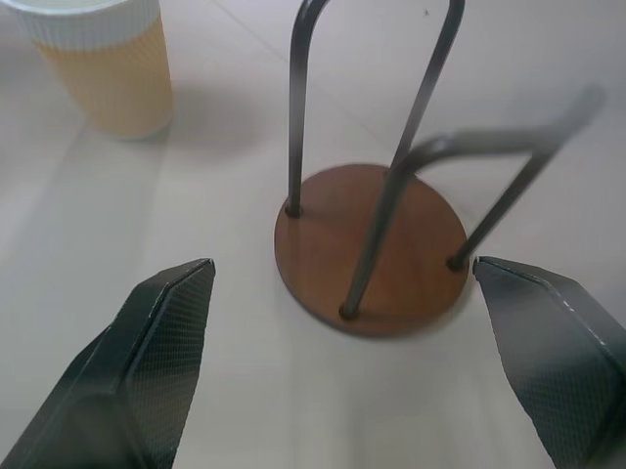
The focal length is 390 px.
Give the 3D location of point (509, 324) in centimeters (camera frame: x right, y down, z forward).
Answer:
(4.5, 2.0, 8.5)

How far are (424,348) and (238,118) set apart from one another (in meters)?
0.188

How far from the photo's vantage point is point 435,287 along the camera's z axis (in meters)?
0.202

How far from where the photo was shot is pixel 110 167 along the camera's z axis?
235mm

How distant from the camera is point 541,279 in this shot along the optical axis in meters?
0.077

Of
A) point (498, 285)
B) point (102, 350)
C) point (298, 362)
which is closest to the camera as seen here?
point (102, 350)

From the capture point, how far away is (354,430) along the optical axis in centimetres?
16.6

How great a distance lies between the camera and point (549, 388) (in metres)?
0.071

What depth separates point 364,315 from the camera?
192 millimetres

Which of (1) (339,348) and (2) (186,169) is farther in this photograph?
(2) (186,169)

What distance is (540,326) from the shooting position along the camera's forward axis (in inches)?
2.91

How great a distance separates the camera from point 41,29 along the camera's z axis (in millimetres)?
186

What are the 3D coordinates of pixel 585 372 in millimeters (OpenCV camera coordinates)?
(46, 23, 63)

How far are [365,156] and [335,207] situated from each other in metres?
0.050

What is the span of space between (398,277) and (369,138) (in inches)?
4.18

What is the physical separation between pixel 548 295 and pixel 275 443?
12.8cm

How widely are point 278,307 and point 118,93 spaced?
0.155m

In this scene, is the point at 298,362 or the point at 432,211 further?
the point at 432,211

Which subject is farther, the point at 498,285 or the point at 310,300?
the point at 310,300

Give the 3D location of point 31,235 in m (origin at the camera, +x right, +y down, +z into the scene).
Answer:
(-0.149, 0.001, 0.206)

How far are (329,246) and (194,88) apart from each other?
0.160 metres

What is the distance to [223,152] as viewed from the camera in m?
0.247

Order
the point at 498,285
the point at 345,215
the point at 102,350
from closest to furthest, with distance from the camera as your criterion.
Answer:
1. the point at 102,350
2. the point at 498,285
3. the point at 345,215
